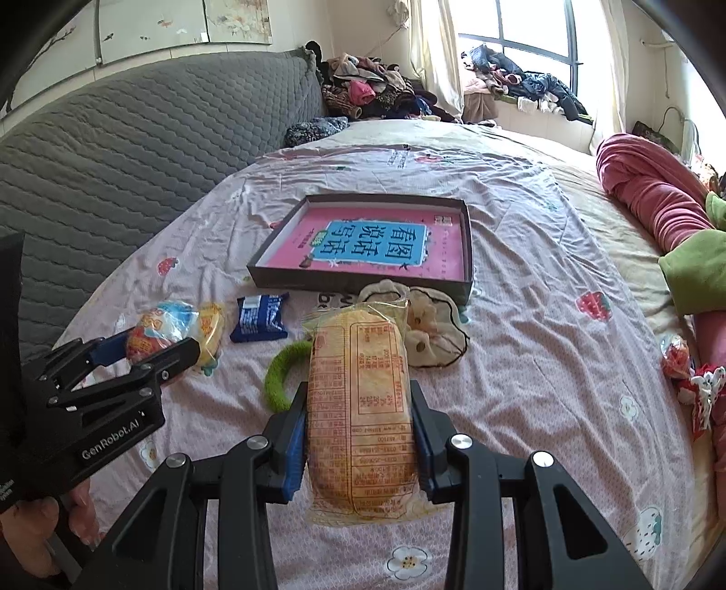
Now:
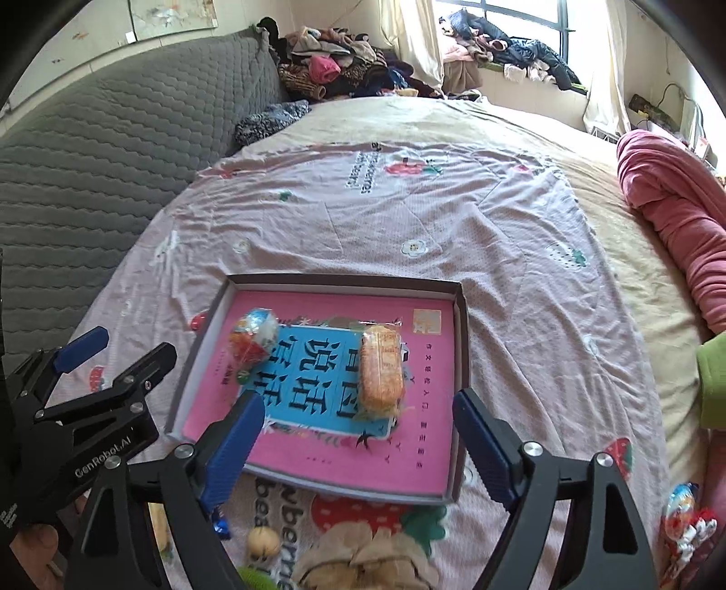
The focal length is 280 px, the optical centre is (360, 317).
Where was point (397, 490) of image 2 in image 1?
hidden
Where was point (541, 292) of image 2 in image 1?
[520, 215]
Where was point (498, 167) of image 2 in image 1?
[497, 162]
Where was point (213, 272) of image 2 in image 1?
[287, 201]
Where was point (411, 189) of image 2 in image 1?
[432, 167]
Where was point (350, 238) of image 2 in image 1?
[390, 186]
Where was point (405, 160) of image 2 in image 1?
[428, 155]
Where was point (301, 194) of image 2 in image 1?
[353, 167]
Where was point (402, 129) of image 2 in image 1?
[426, 141]
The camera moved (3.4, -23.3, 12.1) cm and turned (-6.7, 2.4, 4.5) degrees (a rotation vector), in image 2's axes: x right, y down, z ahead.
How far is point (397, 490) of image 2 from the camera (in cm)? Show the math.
Match in image 1: hidden, so can't triangulate
Depth by eye ≈ 21.4 cm
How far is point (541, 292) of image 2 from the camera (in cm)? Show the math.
Match in image 1: (520, 215)
Lens distortion: too large to triangulate
Depth by eye ≈ 30.4 cm
